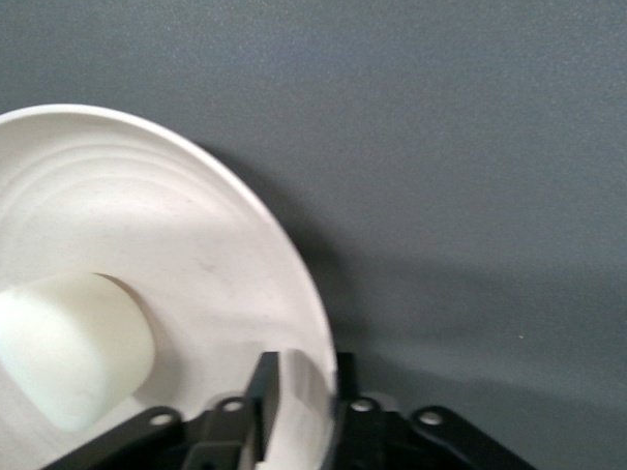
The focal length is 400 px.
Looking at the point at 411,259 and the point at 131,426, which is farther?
the point at 411,259

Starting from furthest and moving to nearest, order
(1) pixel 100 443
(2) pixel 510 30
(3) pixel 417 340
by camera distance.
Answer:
(3) pixel 417 340 → (2) pixel 510 30 → (1) pixel 100 443

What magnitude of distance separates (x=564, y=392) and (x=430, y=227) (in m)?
0.087

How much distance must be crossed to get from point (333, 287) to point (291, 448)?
7.0 cm

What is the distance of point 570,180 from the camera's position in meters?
0.141

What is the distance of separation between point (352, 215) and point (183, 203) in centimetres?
6.7

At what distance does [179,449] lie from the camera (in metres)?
0.107

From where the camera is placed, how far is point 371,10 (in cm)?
14.3

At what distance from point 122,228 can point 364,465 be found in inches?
5.33

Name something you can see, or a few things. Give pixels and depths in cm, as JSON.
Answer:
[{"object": "bun", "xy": [67, 353], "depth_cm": 14.4}, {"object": "plate", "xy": [198, 229], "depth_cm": 16.3}]

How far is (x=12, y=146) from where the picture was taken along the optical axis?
5.96 inches

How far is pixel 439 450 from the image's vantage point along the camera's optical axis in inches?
3.82

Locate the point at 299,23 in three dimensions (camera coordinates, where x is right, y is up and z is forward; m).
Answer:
(-0.005, 0.079, 0.149)

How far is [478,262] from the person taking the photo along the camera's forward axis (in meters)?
0.153

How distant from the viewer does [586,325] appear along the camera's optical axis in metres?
0.150

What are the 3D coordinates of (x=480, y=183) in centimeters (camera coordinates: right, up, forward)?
(6.2, 1.9, 14.7)

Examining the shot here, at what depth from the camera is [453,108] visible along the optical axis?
14.4 cm

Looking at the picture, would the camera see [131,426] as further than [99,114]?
No
